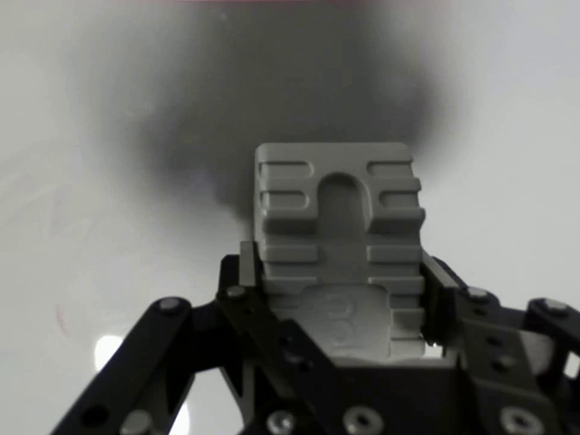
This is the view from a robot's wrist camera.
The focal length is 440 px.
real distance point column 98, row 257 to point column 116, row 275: 13 millimeters
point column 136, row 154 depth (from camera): 194 millimeters
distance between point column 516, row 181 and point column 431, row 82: 72 millimeters
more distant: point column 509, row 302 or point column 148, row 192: Point column 509, row 302
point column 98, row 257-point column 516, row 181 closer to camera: Point column 98, row 257
